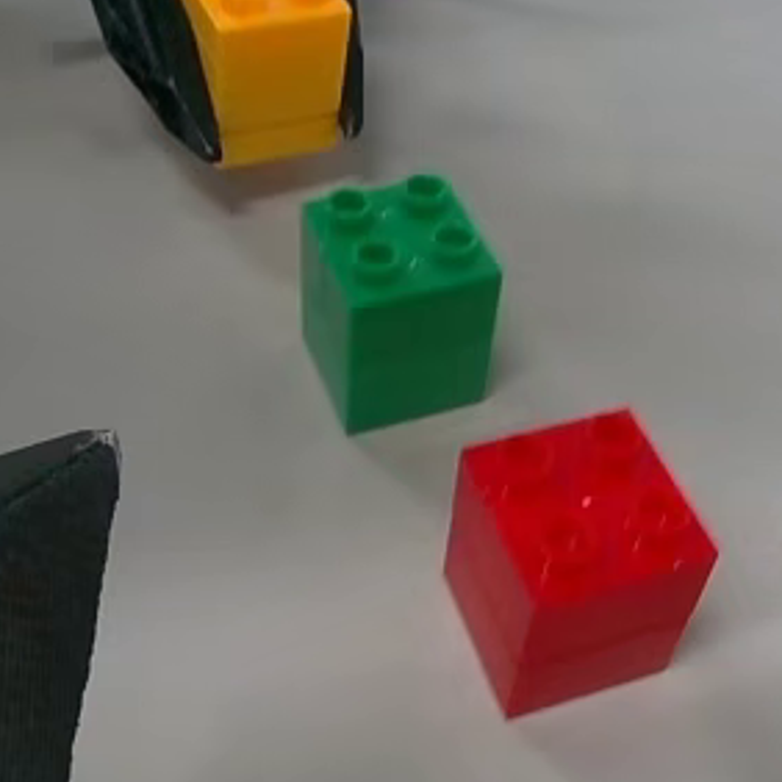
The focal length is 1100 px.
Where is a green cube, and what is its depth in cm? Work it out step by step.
Pixel: (397, 267)
Endpoints: (375, 192), (430, 413)
Size in pixels = √((430 - 375)² + (413 - 192)²) = 228 px
Actual size ≈ 4.4 cm
Depth = focal length × actual size / size in pixels = 1100 × 4.4 / 228 = 21.2 cm
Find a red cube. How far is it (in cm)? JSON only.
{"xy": [578, 558], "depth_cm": 15.7}
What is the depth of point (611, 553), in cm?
15.8
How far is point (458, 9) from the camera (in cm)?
30.3
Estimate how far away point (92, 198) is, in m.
0.25
